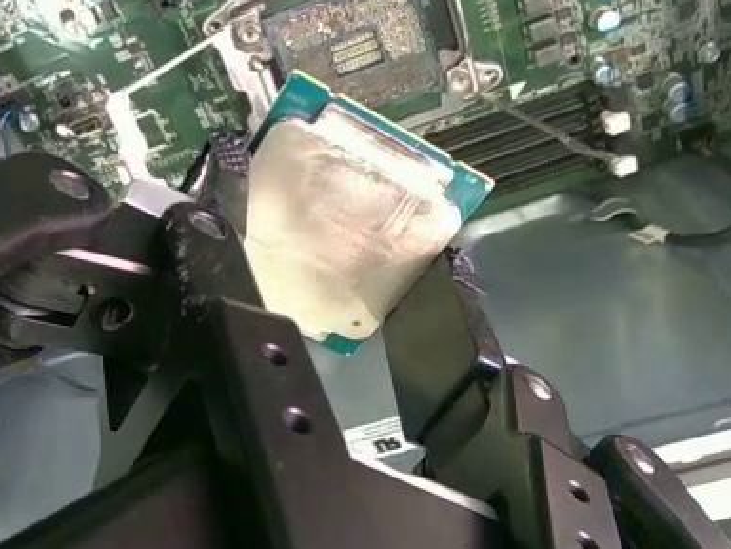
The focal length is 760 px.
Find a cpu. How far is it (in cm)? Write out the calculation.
Position in the image: (353, 233)
Edges: (247, 170), (421, 270)
Size in the image = √((421 - 247)² + (270 - 170)²) = 201 px
Real size ≈ 4.0 cm
Depth = focal length · real size / size in the image = 760 · 4.0 / 201 = 15.1 cm
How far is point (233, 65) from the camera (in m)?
0.283
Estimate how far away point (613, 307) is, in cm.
27.2
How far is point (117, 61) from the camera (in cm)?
29.6
